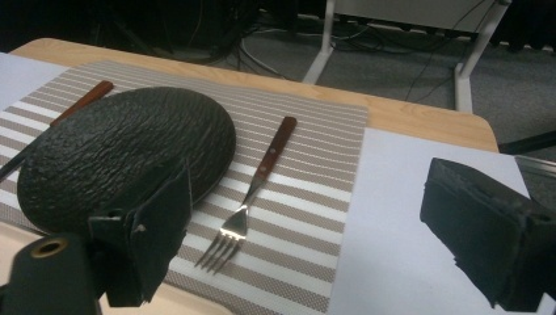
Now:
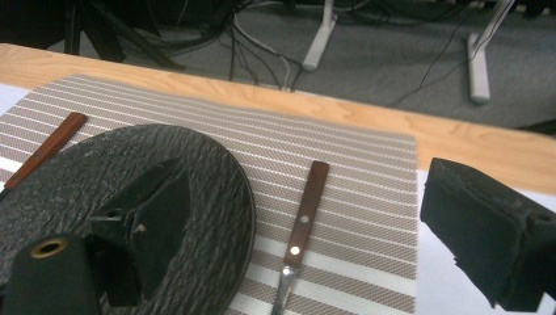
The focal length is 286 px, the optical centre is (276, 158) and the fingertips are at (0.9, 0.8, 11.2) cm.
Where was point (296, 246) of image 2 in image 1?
[264, 166]
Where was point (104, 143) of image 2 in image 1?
[126, 99]
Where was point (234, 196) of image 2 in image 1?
[221, 132]
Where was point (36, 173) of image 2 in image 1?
[73, 115]
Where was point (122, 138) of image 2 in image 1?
[140, 96]
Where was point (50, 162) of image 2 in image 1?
[83, 110]
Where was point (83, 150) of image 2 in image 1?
[109, 103]
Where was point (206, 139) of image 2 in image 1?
[203, 98]
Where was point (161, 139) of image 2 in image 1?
[170, 98]
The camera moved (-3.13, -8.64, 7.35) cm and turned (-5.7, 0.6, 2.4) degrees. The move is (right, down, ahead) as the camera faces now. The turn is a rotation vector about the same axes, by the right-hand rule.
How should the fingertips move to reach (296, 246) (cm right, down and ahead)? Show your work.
Match in image 1: (264, 166)
Lens distortion: small
Without the rotation = (264, 166) rotated by (5.7, -0.6, -2.4) degrees = (261, 138)
Disparity in y = 138 − 246 = -108 px
Pixels from centre = 138 − 158 = -20 px
Depth = (focal length × move down − pixels from centre × move ahead) / disparity = (286 × (-8.64) − (-20) × 7.35) / (-108) = (-2471.04 − (-147)) / (-108) = -2324.04 / (-108) = 21.5 cm
Right of the camera = (x − centre x) × depth / focal length = (296 − 276) × 21.5 / 286 = 1.5 cm
Down from the camera = (y − centre y) × depth / focal length = (246 − 158) × 21.5 / 286 = 6.6 cm
From the fingertips = (right, down, depth) − fingertips = (1.5, 6.6, 21.5) − (0.9, 0.8, 11.2) = (0.6, 5.8, 10.3) cm
Is that point where the fingertips would close? no
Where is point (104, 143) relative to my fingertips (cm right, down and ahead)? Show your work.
Match in image 1: (126, 99)
Lens distortion: small
Without the rotation = (126, 99) rotated by (5.7, -0.6, -2.4) degrees = (115, 75)
Disparity in y = 75 − 143 = -68 px
Pixels from centre = 75 − 158 = -83 px
Depth = (focal length × move down − pixels from centre × move ahead) / disparity = (286 × (-8.64) − (-83) × 7.35) / (-68) = (-2471.04 − (-610.05)) / (-68) = -1860.99 / (-68) = 27.4 cm
Right of the camera ≈ -16.7 cm
Down from the camera ≈ -1.4 cm
From the fingertips = (right, down, depth) − fingertips = (-16.7, -1.4, 27.4) − (0.9, 0.8, 11.2) = (-17.6, -2.2, 16.2) cm
Is that point where the fingertips would close? no
